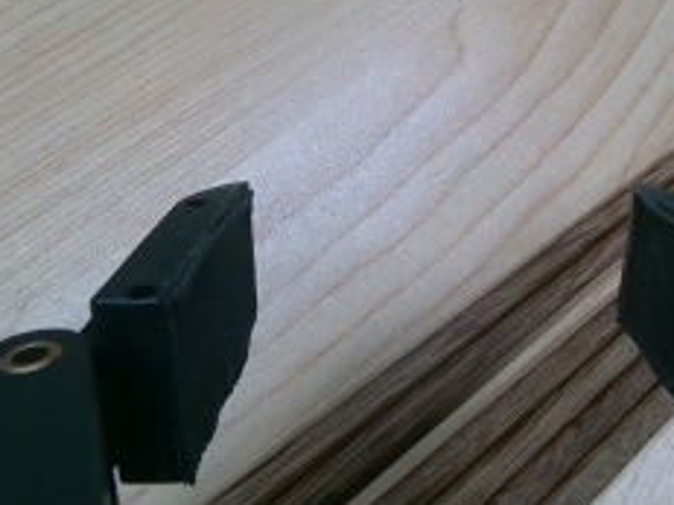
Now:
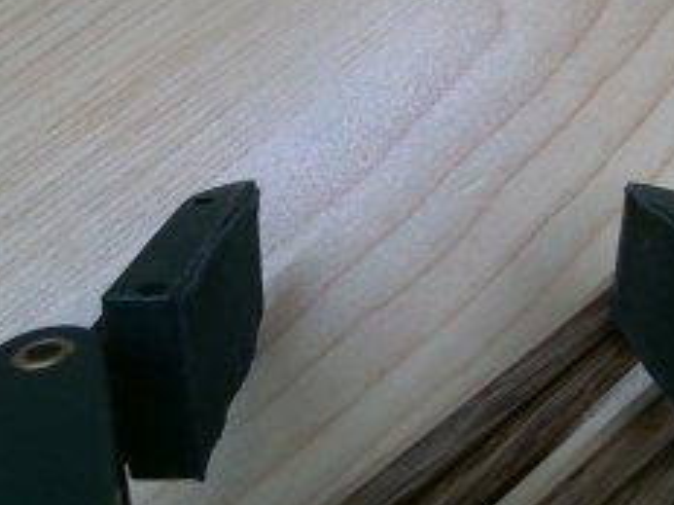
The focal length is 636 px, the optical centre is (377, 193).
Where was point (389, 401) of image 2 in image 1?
[375, 333]
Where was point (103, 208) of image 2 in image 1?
[146, 185]
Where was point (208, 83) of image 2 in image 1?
[230, 92]
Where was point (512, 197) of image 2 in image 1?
[469, 185]
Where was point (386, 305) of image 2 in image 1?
[372, 262]
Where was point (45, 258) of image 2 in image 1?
[98, 222]
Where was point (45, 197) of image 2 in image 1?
[98, 175]
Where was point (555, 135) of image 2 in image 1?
[503, 140]
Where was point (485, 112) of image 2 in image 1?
[449, 121]
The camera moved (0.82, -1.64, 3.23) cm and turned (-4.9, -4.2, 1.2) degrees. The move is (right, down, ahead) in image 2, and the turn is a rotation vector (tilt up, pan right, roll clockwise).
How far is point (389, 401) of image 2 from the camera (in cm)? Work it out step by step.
Match in image 1: (375, 333)
Lens distortion: small
With the camera's turn undone = (375, 333) rotated by (4.9, 4.2, -1.2) degrees = (424, 277)
Disparity in y = 277 − 401 = -124 px
Pixels from centre = 277 − 193 = 84 px
Depth = (focal length × move down − pixels from centre × move ahead) / disparity = (636 × (-1.64) − 84 × 3.23) / (-124) = (-1043.04 − 271.32) / (-124) = -1314.36 / (-124) = 10.6 cm
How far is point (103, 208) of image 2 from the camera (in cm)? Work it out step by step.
Match in image 1: (146, 185)
Lens distortion: small
With the camera's turn undone = (146, 185) rotated by (4.9, 4.2, -1.2) degrees = (196, 135)
Disparity in x = 196 − 103 = 93 px
Pixels from centre = 196 − 377 = -181 px
Depth = (focal length × move right − pixels from centre × move ahead) / disparity = (636 × 0.82 − (-181) × 3.23) / 93 = (521.52 − (-584.63)) / 93 = 1106.15 / 93 = 11.9 cm
